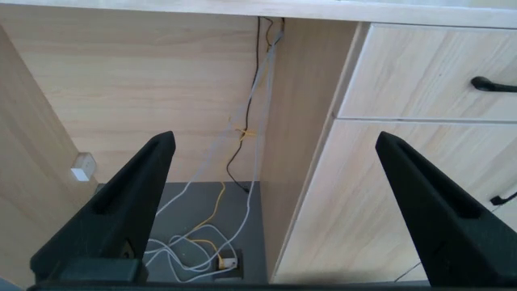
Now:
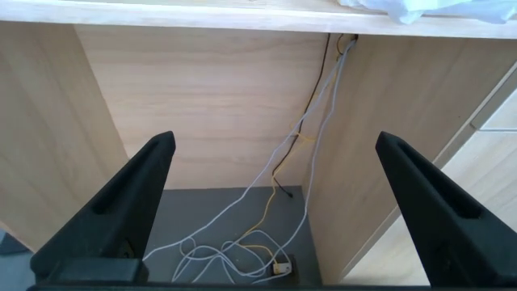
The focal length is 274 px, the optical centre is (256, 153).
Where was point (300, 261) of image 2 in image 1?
[246, 256]
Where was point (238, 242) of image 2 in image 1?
[187, 237]
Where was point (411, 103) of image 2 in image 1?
[305, 93]
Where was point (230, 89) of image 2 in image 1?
[168, 81]
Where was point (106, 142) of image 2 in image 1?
[44, 133]
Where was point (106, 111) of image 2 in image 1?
[44, 102]
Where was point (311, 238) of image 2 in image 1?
[262, 235]
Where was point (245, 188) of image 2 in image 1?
[201, 183]
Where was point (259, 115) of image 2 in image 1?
[202, 108]
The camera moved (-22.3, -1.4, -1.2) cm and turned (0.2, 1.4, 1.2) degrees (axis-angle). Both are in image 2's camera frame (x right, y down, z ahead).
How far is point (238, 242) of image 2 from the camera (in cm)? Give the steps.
Match in image 1: (187, 237)
Lens distortion: small
With the camera's turn undone = (187, 237) rotated by (-0.2, -1.4, -1.2) degrees = (182, 240)
Parallax in x = 182 - 238 = -56 px
Pixels from centre = 182 - 256 = -74 px
Depth = (focal length * move right - pixels from centre * move ahead) / parallax = (274 * (-22.3) - (-74) * (-1.2)) / (-56) = (-6110.2 - 88.8) / (-56) = -6199 / (-56) = 110.7 cm
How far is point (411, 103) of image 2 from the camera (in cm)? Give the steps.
Match in image 1: (305, 93)
Lens distortion: small
With the camera's turn undone = (305, 93) rotated by (-0.2, -1.4, -1.2) degrees = (297, 93)
Parallax in x = 297 - 411 = -114 px
Pixels from centre = 297 - 256 = 41 px
Depth = (focal length * move right - pixels from centre * move ahead) / parallax = (274 * (-22.3) - 41 * (-1.2)) / (-114) = (-6110.2 - (-49.2)) / (-114) = -6061 / (-114) = 53.2 cm
